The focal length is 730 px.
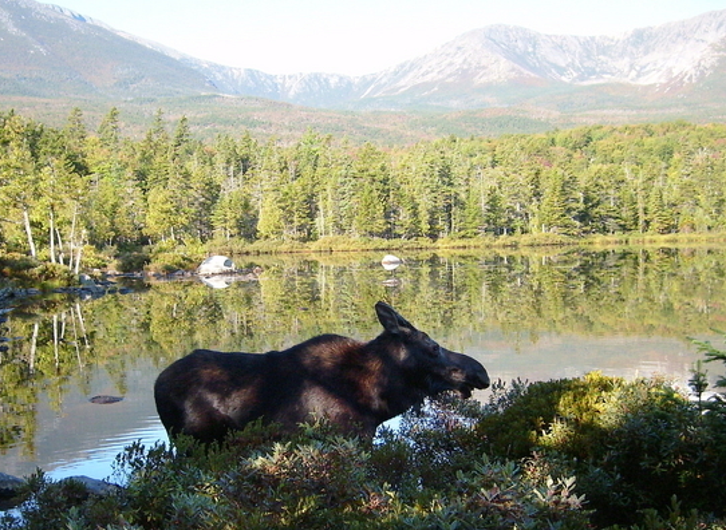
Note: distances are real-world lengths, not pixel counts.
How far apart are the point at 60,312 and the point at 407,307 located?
47.1 feet

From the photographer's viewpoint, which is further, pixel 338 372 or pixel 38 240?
pixel 38 240

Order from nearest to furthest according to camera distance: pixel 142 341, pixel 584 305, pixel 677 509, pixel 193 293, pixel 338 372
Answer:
pixel 677 509
pixel 338 372
pixel 142 341
pixel 584 305
pixel 193 293

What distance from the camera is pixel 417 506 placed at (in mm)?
3615

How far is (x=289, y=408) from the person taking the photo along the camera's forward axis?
640cm

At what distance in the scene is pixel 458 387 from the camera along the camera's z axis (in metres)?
6.77

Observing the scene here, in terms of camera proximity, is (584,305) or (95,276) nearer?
(584,305)

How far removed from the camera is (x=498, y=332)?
69.2ft

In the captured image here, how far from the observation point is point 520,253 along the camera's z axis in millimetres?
63779

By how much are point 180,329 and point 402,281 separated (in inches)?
694

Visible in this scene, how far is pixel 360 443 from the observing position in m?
5.56

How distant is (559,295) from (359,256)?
36218mm

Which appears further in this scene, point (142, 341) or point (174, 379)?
point (142, 341)

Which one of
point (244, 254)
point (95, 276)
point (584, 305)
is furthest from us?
point (244, 254)

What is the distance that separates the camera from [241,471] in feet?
14.4

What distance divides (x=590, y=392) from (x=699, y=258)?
50.0 meters

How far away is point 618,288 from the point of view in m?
32.6

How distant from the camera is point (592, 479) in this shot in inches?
187

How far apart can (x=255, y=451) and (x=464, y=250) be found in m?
67.8

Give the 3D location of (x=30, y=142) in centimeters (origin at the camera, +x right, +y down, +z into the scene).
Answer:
(-3282, -1201, 7285)

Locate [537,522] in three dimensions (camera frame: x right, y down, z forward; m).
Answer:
(0.80, 1.19, 3.30)

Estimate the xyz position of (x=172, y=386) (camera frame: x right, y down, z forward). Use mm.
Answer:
(-1741, 1108, 6600)

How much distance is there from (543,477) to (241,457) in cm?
202
